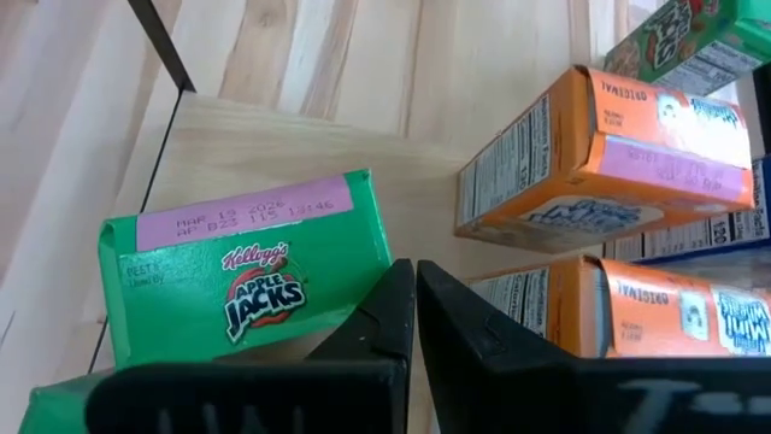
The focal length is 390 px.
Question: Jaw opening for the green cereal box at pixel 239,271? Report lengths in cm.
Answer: I'd put it at 3.8 cm.

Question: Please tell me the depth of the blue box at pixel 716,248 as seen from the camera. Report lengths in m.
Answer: About 0.183 m.

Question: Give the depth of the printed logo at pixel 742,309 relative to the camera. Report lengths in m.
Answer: About 0.123 m.

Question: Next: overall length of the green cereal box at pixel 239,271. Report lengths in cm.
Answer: 7.1 cm end to end.

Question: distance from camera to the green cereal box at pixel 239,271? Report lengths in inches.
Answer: Close to 3.9 in.

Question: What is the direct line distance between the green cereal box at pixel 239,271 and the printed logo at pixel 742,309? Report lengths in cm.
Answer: Somewhere around 15.4 cm.

